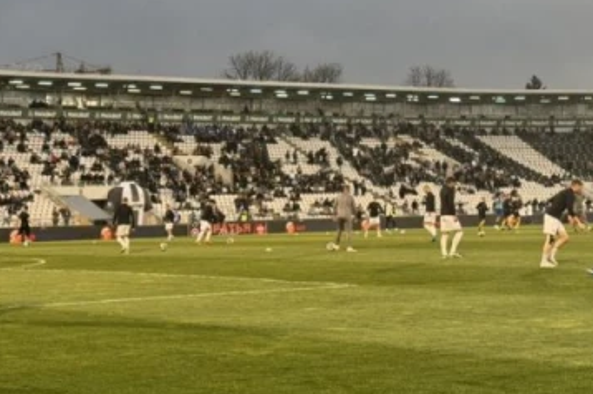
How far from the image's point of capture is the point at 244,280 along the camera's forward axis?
2564cm

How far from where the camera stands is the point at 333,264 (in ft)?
105

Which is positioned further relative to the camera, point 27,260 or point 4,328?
point 27,260

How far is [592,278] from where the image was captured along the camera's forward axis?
24012 millimetres

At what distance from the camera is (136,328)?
52.8ft

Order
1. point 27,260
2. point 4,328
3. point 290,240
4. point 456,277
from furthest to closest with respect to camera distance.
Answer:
1. point 290,240
2. point 27,260
3. point 456,277
4. point 4,328

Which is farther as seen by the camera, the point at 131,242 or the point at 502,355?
the point at 131,242

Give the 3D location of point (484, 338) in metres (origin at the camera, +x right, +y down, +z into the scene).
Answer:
(2.13, 1.60, 14.14)

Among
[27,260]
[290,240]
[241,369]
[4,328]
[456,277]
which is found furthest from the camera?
[290,240]

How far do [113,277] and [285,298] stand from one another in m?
8.66

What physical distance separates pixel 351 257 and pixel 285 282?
444 inches

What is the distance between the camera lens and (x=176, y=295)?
21.8 metres

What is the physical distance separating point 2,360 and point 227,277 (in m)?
13.9

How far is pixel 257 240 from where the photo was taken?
55741 millimetres

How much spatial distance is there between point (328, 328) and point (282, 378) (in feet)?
13.8

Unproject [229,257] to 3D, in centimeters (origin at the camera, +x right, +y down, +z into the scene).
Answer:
(-204, 183, 3735)

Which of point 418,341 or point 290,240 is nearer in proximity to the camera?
point 418,341

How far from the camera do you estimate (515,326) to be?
15323 mm

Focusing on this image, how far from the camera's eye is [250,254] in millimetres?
39813

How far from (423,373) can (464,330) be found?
3.63 m

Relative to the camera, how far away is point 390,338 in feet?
47.0

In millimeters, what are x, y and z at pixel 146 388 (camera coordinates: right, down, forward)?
(-1334, 1700, 10981)

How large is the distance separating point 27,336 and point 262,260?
19449 mm
